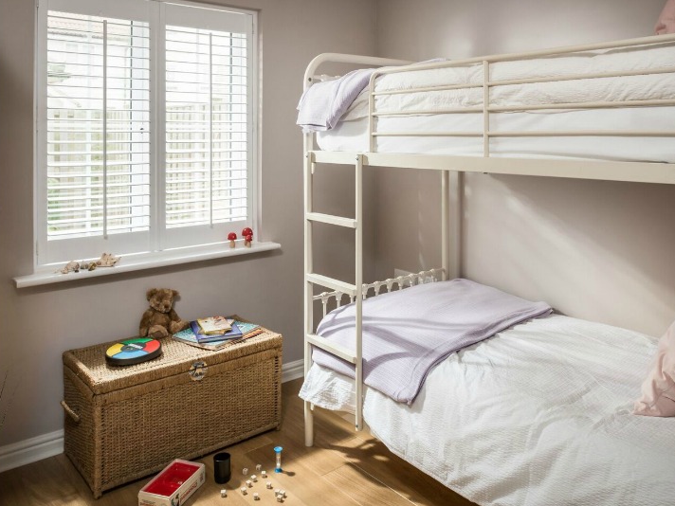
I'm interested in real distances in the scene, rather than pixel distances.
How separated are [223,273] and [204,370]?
69 centimetres

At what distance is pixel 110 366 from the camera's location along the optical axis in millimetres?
2699

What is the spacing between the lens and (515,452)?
197cm

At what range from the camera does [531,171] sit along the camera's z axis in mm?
1977

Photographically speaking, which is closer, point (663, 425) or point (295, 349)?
point (663, 425)

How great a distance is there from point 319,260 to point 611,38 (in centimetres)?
192

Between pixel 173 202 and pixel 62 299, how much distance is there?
27.0 inches

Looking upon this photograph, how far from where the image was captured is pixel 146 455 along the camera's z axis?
2721 millimetres

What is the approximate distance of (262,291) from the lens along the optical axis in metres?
3.56

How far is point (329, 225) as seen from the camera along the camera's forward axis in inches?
149

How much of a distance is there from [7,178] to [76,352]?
79cm

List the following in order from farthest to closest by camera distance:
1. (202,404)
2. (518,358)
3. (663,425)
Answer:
(202,404), (518,358), (663,425)

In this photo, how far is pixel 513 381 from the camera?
7.19 ft

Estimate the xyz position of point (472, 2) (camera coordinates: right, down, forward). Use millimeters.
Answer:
(696, -1291, 3312)

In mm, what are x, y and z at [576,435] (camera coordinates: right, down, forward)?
(685, 522, 1843)

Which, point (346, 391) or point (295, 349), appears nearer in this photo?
point (346, 391)

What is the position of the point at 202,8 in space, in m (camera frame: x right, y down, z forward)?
(-0.66, -1.19, 3.18)

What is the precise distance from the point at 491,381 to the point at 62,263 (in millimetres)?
1917

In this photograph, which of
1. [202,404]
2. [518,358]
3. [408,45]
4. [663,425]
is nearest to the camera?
[663,425]

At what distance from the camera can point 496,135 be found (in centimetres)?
209

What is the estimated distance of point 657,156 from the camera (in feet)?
5.53

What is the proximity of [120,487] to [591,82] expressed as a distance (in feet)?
7.51

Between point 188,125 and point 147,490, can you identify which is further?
point 188,125
